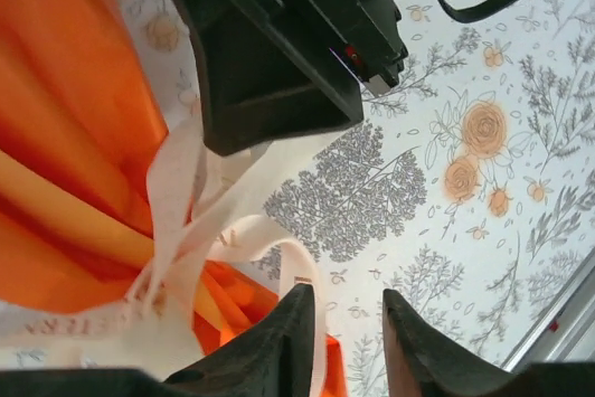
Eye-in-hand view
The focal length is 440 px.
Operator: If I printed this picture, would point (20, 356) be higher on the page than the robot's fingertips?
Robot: no
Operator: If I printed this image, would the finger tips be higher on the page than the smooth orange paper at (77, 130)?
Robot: no
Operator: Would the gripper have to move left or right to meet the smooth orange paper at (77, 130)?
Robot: left
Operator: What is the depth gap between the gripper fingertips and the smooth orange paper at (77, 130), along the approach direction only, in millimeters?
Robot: about 63 millimeters
